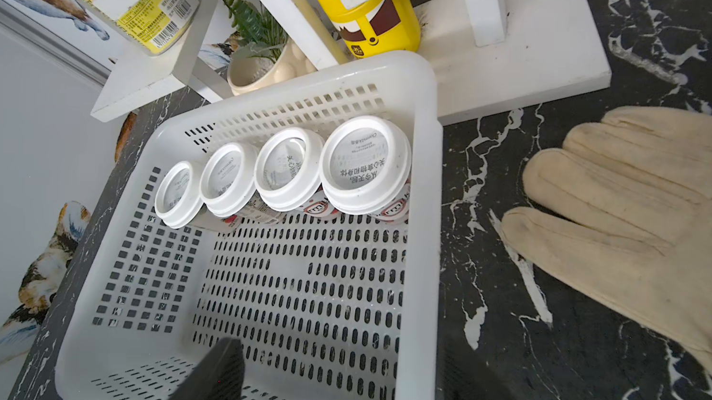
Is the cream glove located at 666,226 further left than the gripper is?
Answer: No.
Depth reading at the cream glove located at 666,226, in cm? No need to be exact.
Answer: 19 cm.
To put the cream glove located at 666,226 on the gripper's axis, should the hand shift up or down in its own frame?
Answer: Down.
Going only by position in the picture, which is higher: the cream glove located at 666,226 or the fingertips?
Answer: The cream glove located at 666,226.
